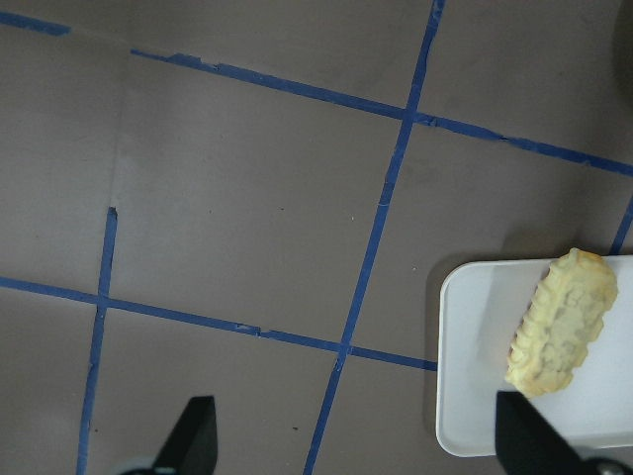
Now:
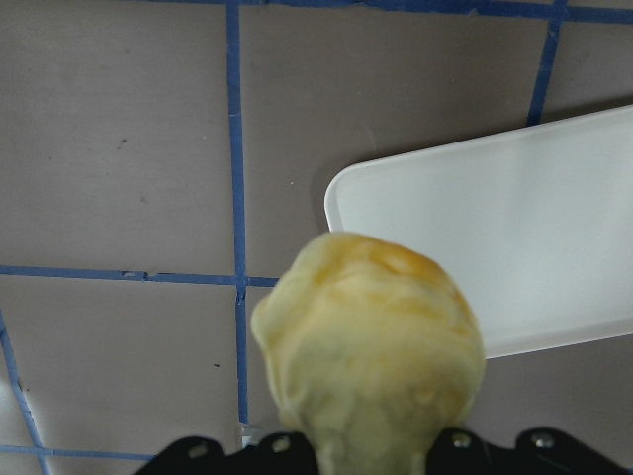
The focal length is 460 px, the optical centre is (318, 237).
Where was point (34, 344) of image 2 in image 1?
[121, 383]
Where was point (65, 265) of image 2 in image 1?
[185, 310]
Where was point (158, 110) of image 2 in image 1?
[320, 189]
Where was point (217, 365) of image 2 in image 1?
[295, 428]
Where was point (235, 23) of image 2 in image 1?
[406, 135]
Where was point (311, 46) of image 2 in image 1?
[459, 163]
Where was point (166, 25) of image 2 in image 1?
[350, 125]
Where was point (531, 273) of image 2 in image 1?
[592, 378]
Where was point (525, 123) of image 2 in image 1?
[608, 252]
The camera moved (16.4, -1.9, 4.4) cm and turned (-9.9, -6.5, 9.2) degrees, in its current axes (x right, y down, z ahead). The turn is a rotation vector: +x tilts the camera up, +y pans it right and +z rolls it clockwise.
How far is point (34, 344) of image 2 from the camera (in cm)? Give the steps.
In image 1: (121, 383)
Lens distortion: small
With the camera's turn undone = (121, 383) rotated by (9.9, 6.5, -9.2) degrees = (204, 319)
Parallax in x = 204 - 34 = 170 px
Pixels from centre = 204 - 318 = -114 px
Depth = (focal length × move right - pixels from centre × move ahead) / parallax = (460 × 16.4 - (-114) × 4.4) / 170 = (7544 - (-501.6)) / 170 = 8045.6 / 170 = 47.3 cm
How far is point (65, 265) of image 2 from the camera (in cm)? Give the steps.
In image 1: (185, 310)
Lens distortion: small
With the camera's turn undone = (185, 310) rotated by (9.9, 6.5, -9.2) degrees = (248, 245)
Parallax in x = 248 - 65 = 183 px
Pixels from centre = 248 - 318 = -70 px
Depth = (focal length × move right - pixels from centre × move ahead) / parallax = (460 × 16.4 - (-70) × 4.4) / 183 = (7544 - (-308)) / 183 = 7852 / 183 = 42.9 cm
